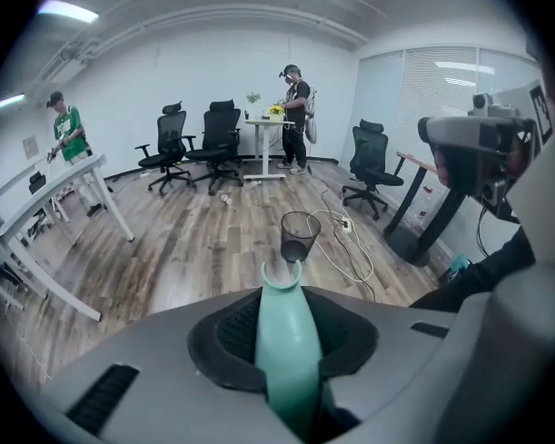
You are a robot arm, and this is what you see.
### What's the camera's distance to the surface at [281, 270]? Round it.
0.8 m

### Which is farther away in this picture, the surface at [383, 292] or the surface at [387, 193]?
The surface at [387, 193]

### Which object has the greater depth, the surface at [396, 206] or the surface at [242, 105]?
The surface at [242, 105]

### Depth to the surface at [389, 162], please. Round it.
1.7 m

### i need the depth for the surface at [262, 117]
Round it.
1.5 m

